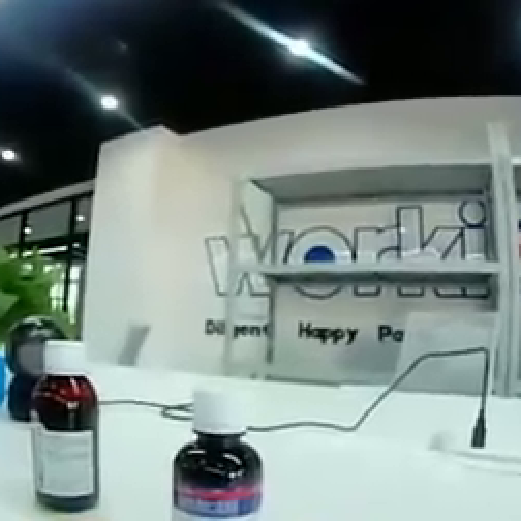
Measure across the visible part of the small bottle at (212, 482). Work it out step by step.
Real size ≈ 4.3 cm
Edge pixels: (173, 481), (260, 484)
Size in pixels = √((260 - 173)² + (484 - 481)²) = 87 px
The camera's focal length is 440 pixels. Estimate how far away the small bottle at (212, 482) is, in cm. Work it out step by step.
Depth = focal length · real size / size in pixels = 440 · 4.3 / 87 = 21.7 cm
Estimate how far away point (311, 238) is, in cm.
284.3
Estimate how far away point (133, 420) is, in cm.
59.6
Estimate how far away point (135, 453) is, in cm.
42.9
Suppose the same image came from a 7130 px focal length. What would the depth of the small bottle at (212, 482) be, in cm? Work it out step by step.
Depth = focal length · real size / size in pixels = 7130 · 4.3 / 87 = 352.4 cm
